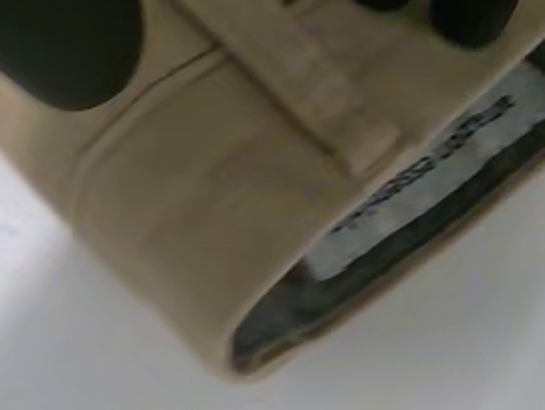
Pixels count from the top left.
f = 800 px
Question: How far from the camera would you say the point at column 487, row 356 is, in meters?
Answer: Somewhere near 0.19 meters.

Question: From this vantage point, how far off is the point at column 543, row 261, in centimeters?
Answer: The depth is 20 centimeters.

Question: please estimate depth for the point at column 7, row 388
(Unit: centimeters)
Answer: The point at column 7, row 388 sits about 19 centimeters away.

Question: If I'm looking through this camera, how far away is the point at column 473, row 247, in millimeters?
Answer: It's roughly 199 millimeters from the lens.

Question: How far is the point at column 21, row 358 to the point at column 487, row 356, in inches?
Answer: I'd say 4 inches.

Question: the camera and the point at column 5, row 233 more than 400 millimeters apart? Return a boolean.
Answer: false

